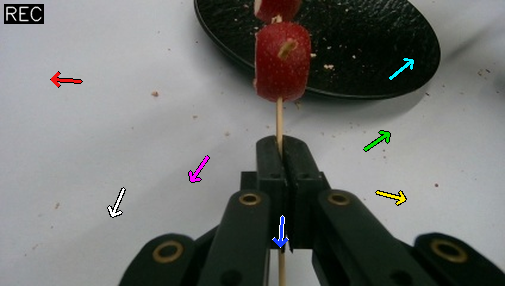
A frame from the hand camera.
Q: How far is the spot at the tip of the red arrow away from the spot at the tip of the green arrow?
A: About 22.8 centimeters.
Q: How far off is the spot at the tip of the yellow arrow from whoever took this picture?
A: About 15.2 centimeters.
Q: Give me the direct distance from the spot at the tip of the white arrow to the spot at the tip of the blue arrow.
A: About 9.1 centimeters.
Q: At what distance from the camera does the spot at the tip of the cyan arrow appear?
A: About 20.6 centimeters.
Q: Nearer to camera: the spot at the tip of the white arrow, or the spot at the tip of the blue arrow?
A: The spot at the tip of the blue arrow.
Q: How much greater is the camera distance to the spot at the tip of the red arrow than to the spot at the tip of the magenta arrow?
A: About 2.6 centimeters.
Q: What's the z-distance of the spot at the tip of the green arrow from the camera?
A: About 18.1 centimeters.
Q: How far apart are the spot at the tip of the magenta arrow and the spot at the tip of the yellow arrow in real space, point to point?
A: About 12.4 centimeters.
